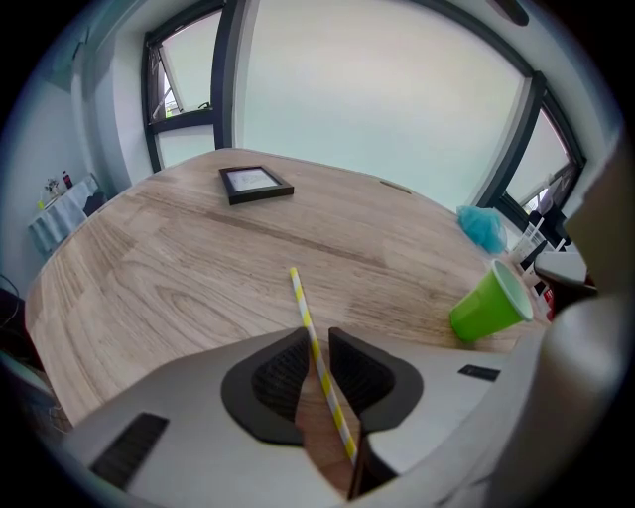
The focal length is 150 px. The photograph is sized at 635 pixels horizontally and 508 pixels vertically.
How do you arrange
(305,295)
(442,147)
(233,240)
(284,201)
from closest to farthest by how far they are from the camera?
(305,295) < (233,240) < (284,201) < (442,147)

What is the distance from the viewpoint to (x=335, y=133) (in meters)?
0.643

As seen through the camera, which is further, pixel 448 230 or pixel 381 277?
pixel 448 230

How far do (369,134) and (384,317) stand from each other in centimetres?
83.7

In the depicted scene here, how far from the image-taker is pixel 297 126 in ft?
2.122

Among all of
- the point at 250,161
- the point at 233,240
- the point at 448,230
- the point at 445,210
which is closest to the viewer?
the point at 233,240

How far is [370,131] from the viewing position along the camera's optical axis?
0.602 meters

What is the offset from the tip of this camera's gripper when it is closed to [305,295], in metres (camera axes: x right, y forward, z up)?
(-0.018, 0.019, 0.016)

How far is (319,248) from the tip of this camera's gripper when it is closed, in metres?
0.086

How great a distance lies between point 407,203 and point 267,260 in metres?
0.373

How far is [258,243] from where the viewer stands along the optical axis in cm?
16.2

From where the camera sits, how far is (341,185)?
339 millimetres

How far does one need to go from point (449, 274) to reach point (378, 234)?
0.427ft

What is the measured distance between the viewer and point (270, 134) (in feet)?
2.273

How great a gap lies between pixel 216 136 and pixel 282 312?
1026 mm

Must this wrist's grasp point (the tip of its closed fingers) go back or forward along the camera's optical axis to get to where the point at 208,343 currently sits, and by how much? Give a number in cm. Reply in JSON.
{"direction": "back", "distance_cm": 2.5}

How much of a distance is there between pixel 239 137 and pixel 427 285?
1.108 metres

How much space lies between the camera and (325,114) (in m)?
0.586

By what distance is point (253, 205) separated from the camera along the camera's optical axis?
0.212 m

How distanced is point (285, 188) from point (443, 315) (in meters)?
0.290

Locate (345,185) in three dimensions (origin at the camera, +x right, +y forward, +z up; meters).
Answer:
(0.071, 0.344, 0.164)

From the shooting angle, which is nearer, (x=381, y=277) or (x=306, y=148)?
(x=381, y=277)

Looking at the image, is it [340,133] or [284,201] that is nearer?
[284,201]

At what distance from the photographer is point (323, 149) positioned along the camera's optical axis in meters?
0.711

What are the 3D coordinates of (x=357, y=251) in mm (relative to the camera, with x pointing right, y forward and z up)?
(51, 182, 1)

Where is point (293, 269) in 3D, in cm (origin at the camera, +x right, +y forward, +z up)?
(-2.3, 14.2, -1.6)

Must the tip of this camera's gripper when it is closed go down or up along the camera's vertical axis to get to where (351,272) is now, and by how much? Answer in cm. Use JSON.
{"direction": "up", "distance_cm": 3.2}
